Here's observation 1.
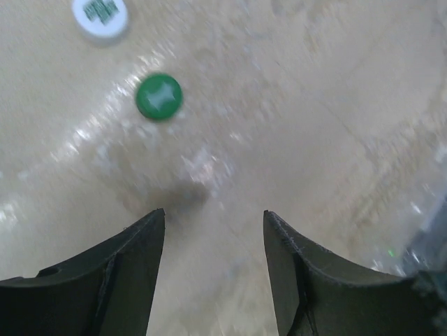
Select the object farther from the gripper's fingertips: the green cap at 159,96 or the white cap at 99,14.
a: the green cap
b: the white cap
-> b
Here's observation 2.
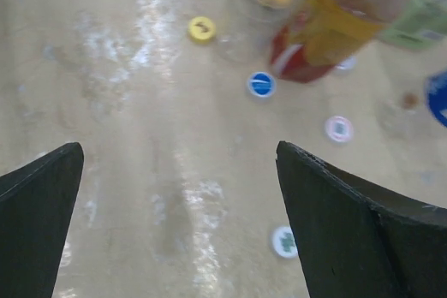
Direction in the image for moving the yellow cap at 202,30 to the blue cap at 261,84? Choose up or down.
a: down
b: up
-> a
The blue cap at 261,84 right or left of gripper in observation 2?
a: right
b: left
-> a
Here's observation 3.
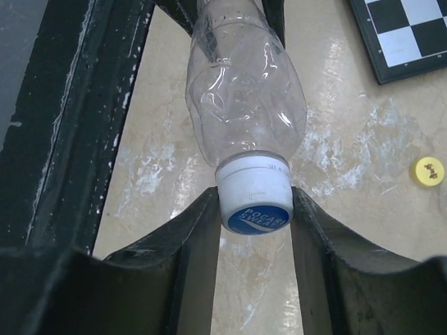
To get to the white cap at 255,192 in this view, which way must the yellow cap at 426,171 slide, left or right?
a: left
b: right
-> a
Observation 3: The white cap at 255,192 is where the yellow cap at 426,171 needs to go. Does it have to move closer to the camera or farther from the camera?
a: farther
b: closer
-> b
